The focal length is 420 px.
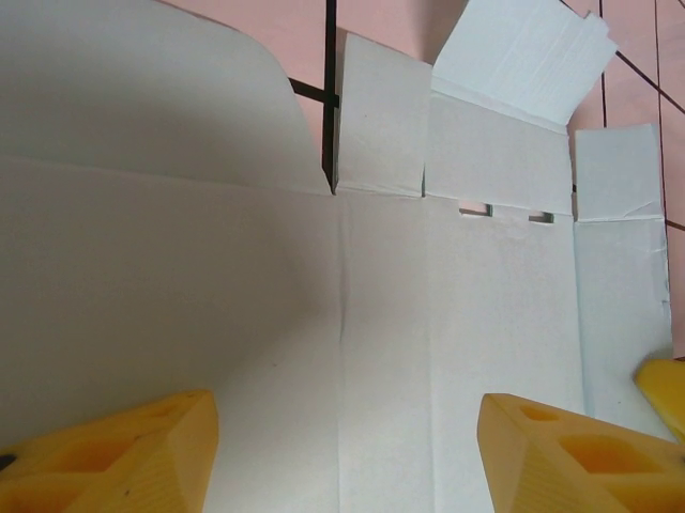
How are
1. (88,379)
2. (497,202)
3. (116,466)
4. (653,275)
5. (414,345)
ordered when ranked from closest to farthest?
(116,466) → (88,379) → (414,345) → (497,202) → (653,275)

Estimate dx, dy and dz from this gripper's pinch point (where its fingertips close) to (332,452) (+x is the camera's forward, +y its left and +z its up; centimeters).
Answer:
(2.4, 0.4, -2.0)

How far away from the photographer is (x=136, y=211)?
0.091m

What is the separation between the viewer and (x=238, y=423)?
4.02 inches

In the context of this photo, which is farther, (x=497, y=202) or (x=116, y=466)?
(x=497, y=202)

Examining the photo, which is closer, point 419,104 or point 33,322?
point 33,322

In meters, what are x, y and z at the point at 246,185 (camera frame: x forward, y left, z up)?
(0.107, 0.024, 0.019)

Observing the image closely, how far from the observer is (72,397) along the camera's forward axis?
0.269ft

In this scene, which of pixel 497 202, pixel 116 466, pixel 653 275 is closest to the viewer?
pixel 116 466

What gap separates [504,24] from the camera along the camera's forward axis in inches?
6.17

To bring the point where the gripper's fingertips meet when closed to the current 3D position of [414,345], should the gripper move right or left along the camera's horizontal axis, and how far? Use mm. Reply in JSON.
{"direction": "right", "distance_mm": 23}

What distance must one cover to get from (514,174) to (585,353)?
0.326 ft

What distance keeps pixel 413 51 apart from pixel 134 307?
123 mm

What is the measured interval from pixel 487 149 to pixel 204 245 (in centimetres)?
12.4

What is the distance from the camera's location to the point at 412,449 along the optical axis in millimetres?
137

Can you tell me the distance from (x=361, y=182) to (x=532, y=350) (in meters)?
0.114

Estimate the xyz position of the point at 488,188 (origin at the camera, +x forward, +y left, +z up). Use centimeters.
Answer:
(17.1, -6.0, 2.8)

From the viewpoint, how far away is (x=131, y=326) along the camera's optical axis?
8.9 centimetres

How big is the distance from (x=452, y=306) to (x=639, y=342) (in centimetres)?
11.5

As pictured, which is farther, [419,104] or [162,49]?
[419,104]

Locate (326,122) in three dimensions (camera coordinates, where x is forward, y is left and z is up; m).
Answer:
(0.124, 0.004, 0.040)

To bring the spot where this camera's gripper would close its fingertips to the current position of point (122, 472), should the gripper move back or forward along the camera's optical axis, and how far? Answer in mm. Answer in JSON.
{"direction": "back", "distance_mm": 34}

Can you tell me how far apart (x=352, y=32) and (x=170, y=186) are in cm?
7.8

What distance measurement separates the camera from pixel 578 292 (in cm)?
21.2

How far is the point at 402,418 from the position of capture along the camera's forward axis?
13.5cm

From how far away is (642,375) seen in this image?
193 mm

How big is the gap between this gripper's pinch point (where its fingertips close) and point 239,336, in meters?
0.032
